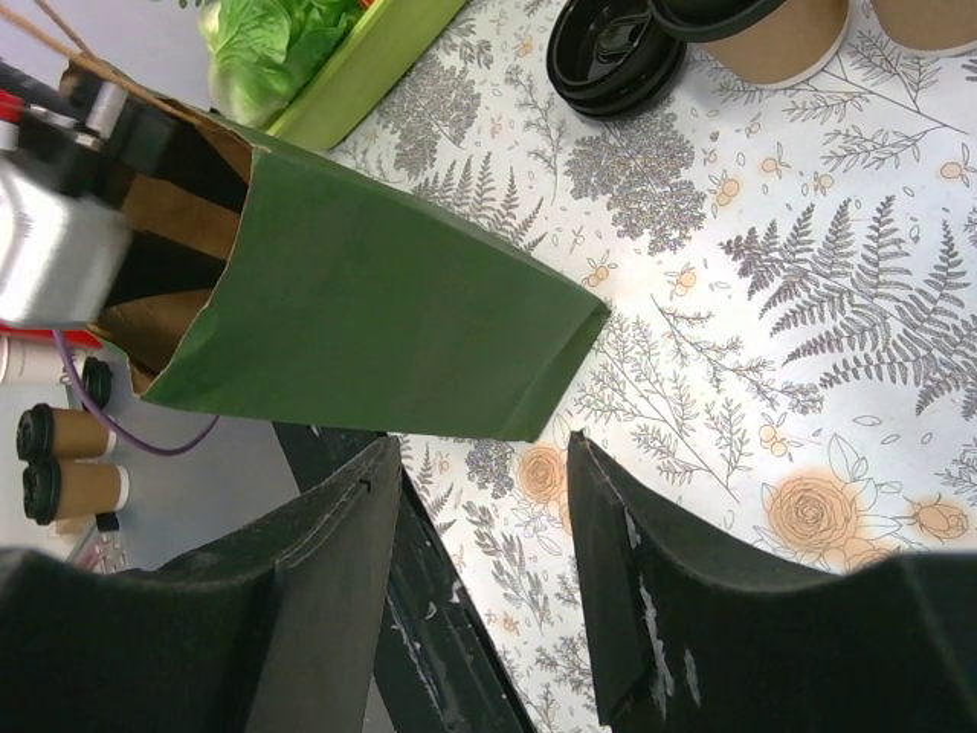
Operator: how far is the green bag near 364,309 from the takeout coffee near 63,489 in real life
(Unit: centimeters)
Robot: 74 centimeters.
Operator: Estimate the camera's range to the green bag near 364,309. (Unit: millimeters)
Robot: 247 millimeters.
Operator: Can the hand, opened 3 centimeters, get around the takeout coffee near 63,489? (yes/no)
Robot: No.
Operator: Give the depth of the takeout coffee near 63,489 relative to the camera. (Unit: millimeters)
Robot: 767 millimeters.
